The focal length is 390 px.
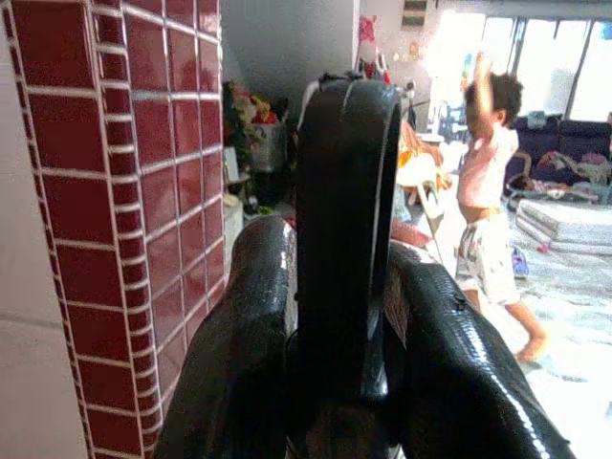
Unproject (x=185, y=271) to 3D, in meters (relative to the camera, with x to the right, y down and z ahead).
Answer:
(-0.112, 0.038, 0.351)

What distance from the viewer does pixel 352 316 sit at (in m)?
0.062

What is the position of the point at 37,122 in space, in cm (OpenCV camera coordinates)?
(-16.1, -6.3, 23.0)

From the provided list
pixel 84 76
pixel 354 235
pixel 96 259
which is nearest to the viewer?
pixel 354 235

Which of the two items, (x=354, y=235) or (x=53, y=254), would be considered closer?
(x=354, y=235)

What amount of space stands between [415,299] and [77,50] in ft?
0.768

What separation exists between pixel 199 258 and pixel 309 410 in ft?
1.095

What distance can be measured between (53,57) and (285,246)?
0.213 meters

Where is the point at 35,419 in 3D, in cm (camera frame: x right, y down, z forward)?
(-24.3, 16.9, 34.5)

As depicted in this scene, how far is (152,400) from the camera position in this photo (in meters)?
0.314

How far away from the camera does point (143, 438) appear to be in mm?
322

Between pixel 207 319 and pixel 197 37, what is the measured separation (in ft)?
1.051

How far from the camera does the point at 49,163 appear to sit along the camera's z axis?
0.238m

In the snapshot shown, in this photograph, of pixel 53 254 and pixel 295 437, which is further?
pixel 53 254

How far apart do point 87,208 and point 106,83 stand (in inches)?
3.12

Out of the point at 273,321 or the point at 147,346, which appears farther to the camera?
the point at 147,346

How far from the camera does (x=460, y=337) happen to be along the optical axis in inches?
2.29

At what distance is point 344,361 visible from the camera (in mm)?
63

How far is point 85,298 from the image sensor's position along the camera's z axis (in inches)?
10.71

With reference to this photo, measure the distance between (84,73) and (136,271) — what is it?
0.129 metres

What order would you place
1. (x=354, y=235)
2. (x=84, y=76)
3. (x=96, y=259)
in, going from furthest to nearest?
(x=96, y=259) > (x=84, y=76) > (x=354, y=235)

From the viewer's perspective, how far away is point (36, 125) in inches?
9.06

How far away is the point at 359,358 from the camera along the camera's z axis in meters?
0.063
